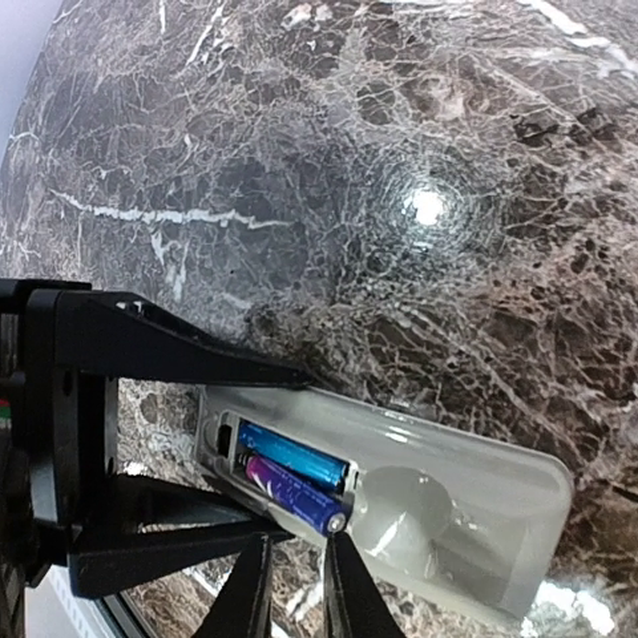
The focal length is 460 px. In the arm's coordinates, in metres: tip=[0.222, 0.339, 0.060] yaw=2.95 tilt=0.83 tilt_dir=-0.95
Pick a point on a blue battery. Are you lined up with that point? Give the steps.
Blue battery: at (320, 468)
Spot straight below the gripper: (366, 515)
Gap right in the image ≈ -0.017 m
Gap up in the image ≈ 0.012 m
Image right, in the arm's axes = (cos(yaw), sin(yaw)) = (cos(2.95), sin(2.95)) = (-0.982, 0.190)
Image up, in the arm's axes = (-sin(yaw), cos(yaw)) = (-0.190, -0.982)
Move = gap right × image right + gap up × image up = -0.017 × (-0.982, 0.190) + 0.012 × (-0.190, -0.982) = (0.014, -0.015) m
Target = tip + move = (0.222, 0.339) + (0.014, -0.015) = (0.236, 0.324) m
Length of the move = √(0.014² + (-0.015)²) = 0.021 m
Lined up (within 0.02 m)? 0.021 ≥ 0.02, so no
